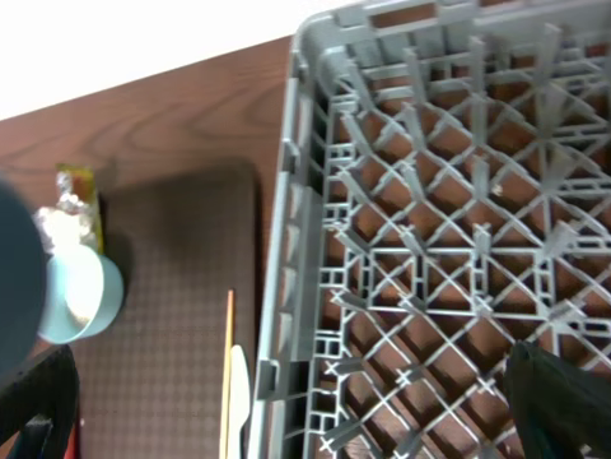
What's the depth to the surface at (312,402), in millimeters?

About 384 mm.

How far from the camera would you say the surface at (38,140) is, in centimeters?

About 68.1 cm.

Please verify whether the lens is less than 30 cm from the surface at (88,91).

nope

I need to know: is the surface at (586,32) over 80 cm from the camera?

nope

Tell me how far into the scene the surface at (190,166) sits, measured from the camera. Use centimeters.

Maybe 53.6 cm.

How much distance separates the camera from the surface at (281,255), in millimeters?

I'd estimate 351 mm.

